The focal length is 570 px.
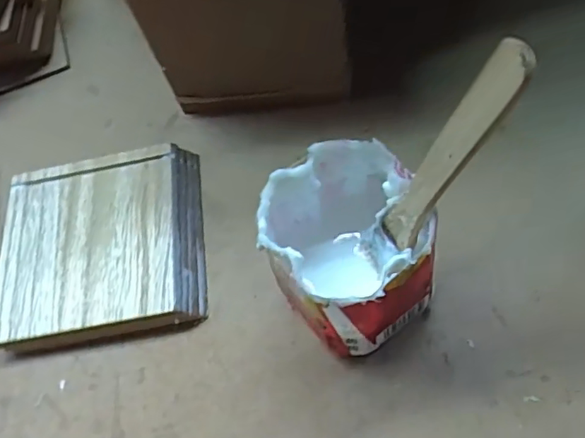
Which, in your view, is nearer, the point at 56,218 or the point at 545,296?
the point at 545,296

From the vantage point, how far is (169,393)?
283mm

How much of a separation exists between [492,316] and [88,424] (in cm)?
20.7

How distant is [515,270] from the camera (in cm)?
28.2

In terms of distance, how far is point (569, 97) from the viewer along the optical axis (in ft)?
1.044

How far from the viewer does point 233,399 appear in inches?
10.91

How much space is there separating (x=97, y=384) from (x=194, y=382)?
53mm

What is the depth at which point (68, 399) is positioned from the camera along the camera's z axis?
29.2cm

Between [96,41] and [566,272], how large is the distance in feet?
1.141

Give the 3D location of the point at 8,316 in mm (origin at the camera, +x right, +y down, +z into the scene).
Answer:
(-152, 52, 303)

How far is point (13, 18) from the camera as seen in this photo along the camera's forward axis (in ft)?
1.311

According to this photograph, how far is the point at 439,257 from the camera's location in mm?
294

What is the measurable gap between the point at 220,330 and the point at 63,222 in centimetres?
11.6

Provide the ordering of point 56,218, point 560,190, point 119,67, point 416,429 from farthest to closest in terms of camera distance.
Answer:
point 119,67 → point 56,218 → point 560,190 → point 416,429

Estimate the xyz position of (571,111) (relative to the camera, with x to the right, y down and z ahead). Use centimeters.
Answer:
(15.5, -5.9, 31.3)

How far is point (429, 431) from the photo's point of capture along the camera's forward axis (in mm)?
253

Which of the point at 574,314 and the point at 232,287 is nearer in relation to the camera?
the point at 574,314

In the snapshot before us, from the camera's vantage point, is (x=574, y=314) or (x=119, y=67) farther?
(x=119, y=67)

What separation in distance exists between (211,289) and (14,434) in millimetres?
122

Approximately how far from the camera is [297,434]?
0.864ft

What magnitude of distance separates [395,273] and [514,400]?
0.093 meters

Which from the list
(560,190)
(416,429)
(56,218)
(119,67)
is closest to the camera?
(416,429)

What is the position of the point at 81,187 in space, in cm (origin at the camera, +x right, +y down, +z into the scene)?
(-12.6, -1.9, 33.8)
